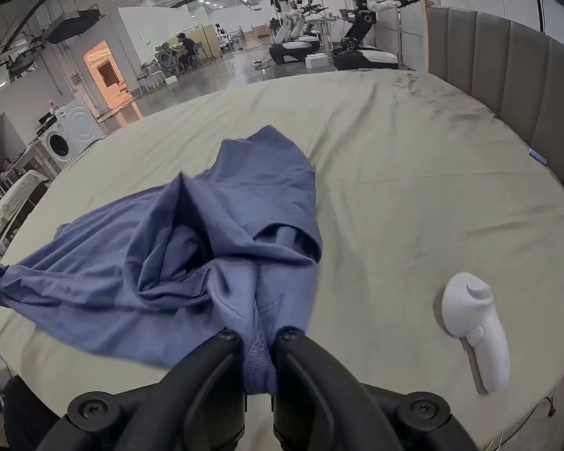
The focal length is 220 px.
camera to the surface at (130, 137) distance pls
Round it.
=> approx. 72 centimetres
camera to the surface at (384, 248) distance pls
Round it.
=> approx. 25 centimetres
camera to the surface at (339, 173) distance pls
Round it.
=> approx. 34 centimetres
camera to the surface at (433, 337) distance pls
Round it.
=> approx. 18 centimetres
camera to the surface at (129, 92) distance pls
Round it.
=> approx. 510 centimetres
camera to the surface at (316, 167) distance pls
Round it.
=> approx. 36 centimetres
